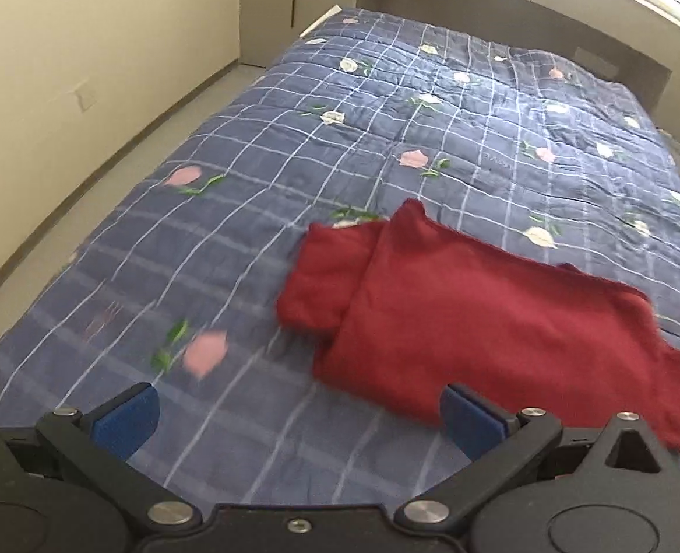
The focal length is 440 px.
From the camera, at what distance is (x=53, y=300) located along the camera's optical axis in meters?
0.43

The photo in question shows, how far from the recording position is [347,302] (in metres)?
0.45

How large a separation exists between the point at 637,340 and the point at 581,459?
0.49 m

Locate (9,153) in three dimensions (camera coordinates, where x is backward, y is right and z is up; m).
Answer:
(-0.926, -0.910, 0.353)

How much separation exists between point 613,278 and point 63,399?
28.22 inches

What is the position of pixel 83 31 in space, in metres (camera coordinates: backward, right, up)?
(-0.997, -0.752, 0.750)

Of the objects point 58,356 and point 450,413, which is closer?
point 450,413

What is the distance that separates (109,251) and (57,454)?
470 millimetres

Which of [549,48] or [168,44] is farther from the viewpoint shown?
[549,48]

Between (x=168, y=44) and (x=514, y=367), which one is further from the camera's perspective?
(x=168, y=44)

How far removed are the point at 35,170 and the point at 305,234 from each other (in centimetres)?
103.4

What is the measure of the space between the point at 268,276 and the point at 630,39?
1.77 meters

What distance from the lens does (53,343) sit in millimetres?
389

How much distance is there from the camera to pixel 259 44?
1.87 metres

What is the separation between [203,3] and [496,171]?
4.849ft

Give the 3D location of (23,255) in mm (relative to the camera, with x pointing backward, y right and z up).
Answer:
(-1095, -973, 71)

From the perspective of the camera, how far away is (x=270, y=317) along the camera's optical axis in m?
0.46

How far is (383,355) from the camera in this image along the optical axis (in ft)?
1.36

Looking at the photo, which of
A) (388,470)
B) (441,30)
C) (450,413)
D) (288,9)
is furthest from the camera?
(288,9)

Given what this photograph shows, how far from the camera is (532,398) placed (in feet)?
1.36

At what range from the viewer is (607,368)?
441 millimetres

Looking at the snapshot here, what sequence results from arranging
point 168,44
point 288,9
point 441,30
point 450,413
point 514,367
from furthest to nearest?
point 288,9 > point 168,44 > point 441,30 > point 514,367 > point 450,413

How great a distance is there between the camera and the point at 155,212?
0.53 m
